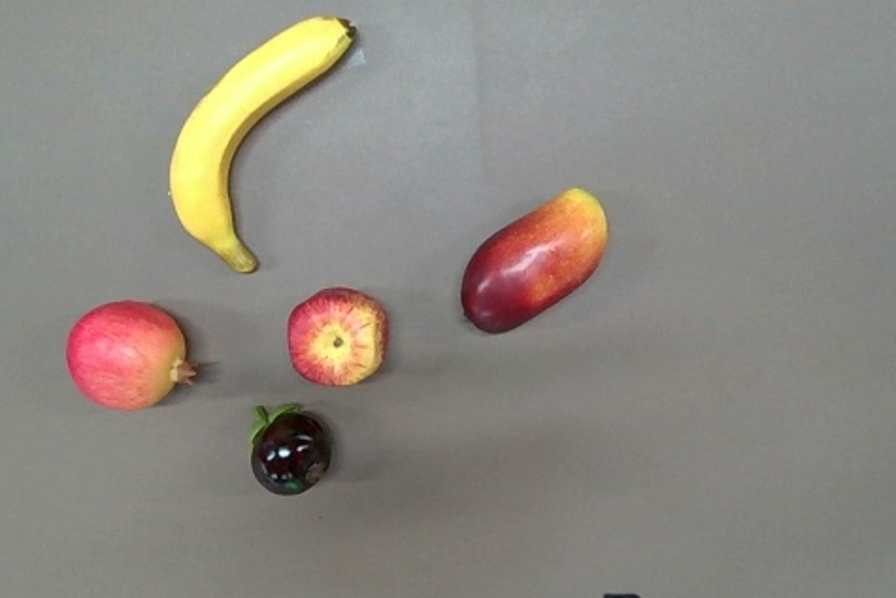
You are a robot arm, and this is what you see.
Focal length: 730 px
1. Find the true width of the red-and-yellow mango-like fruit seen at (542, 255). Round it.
6cm
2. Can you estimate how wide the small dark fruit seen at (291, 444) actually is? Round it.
6cm
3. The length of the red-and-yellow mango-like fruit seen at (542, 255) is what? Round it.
12cm
